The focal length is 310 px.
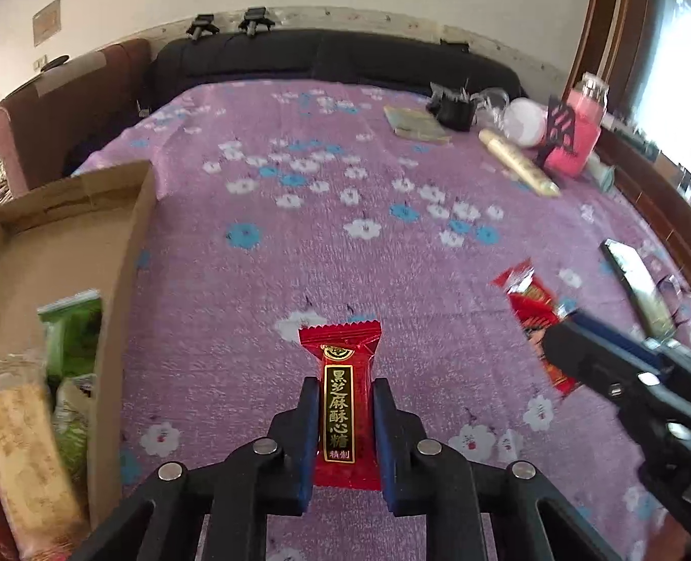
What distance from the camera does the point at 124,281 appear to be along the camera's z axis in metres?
0.145

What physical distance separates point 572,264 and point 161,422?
0.340m

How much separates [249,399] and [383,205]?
18.4cm

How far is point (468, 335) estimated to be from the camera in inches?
6.94

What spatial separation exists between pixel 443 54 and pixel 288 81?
1.032 metres

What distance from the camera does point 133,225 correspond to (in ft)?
0.529

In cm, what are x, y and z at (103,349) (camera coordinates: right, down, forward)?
(-10.7, 2.8, 10.5)

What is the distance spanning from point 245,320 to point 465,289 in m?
0.142

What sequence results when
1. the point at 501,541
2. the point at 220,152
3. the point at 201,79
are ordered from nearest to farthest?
the point at 501,541
the point at 220,152
the point at 201,79

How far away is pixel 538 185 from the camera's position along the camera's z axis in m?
0.325

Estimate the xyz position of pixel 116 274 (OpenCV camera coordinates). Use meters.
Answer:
(-0.120, -0.005, 0.132)

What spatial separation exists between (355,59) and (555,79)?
3.853 ft

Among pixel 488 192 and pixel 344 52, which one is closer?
pixel 488 192

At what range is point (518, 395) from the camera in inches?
5.95

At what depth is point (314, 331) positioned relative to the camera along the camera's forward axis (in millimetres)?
130

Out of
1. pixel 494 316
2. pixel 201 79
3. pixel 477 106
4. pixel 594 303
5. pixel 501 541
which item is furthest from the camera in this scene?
pixel 201 79

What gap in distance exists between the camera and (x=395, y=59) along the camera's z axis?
3.680 feet

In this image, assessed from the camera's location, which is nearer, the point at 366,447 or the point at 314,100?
the point at 366,447

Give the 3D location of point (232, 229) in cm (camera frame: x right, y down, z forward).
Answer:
(-8.1, -3.8, 21.5)

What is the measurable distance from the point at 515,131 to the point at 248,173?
0.432 metres

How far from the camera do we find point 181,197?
23.7cm

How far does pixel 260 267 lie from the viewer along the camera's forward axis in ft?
0.636

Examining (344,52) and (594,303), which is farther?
(344,52)
